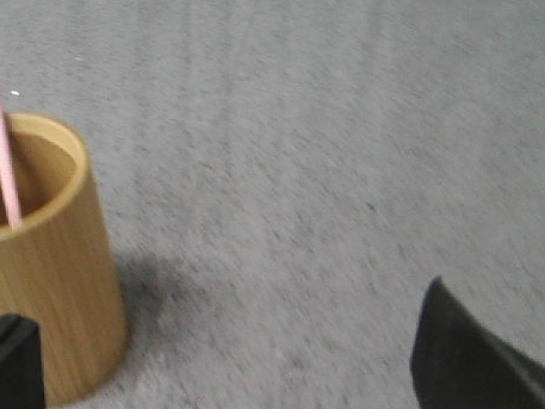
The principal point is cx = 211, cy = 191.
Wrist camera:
How far and in which direction is the bamboo cylinder from the gripper's fingertips? Give it as x, y, z in cm using camera axes x forward, y left, z up. Answer: (12.9, 7.2, -0.1)
